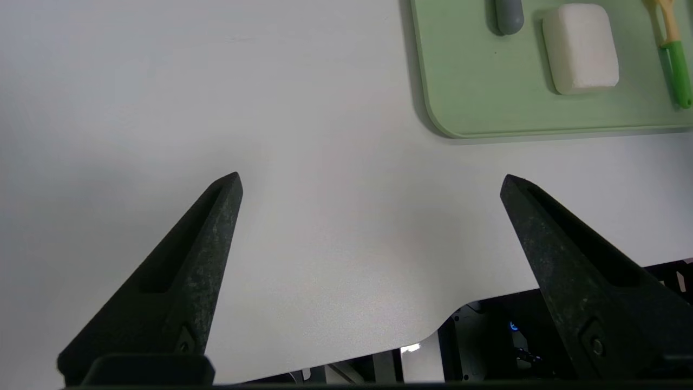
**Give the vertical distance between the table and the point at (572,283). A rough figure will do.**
~8 in

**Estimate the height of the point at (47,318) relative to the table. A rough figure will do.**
~0 in

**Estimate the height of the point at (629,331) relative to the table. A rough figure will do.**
~9 in

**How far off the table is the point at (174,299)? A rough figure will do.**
~8 in

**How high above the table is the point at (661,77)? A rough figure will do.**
~0 in

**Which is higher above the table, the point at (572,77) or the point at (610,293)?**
The point at (610,293)

